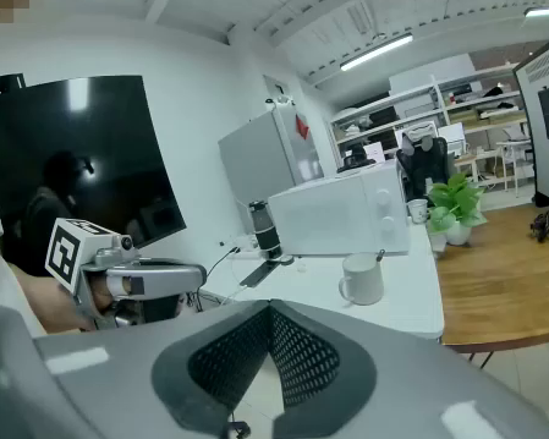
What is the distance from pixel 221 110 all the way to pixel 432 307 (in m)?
1.732

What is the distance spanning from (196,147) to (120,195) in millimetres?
787

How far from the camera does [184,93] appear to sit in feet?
3.730

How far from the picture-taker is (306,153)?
1.185m

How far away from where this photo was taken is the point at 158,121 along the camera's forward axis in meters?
0.996

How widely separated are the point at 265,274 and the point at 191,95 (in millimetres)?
1398

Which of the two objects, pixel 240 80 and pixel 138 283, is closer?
pixel 138 283

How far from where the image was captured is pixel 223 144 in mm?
1275

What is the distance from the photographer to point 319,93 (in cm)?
334.1

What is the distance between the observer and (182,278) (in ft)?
0.610

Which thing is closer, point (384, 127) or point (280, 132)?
point (280, 132)

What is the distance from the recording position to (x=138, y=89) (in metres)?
0.574

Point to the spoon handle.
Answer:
(380, 256)

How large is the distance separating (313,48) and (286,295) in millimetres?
3410

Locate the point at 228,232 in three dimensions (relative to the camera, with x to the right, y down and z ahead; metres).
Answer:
(-0.341, 0.100, 1.333)

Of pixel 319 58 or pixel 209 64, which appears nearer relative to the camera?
pixel 209 64

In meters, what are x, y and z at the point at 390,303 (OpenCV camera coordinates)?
(0.249, 0.183, 0.343)

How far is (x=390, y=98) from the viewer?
244.5 centimetres
